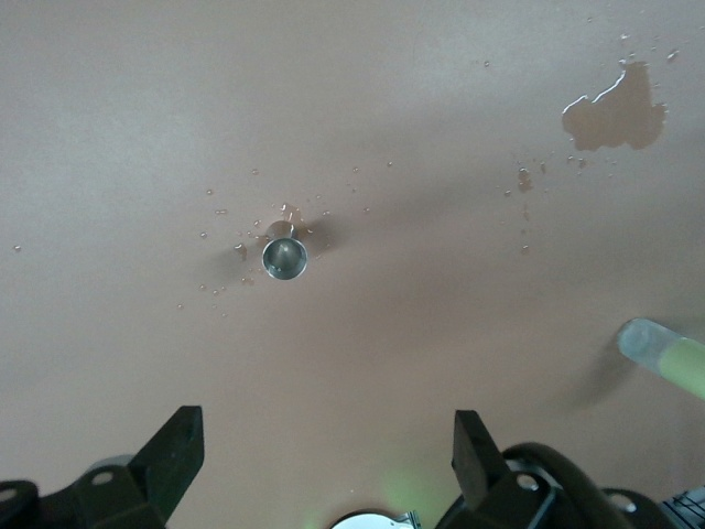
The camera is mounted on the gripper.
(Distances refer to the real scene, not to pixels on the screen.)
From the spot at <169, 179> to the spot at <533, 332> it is 22.8 in.
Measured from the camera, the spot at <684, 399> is 31.0 in away.
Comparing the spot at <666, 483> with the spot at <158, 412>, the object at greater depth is the spot at <666, 483>.
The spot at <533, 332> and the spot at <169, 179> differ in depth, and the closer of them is the spot at <169, 179>.
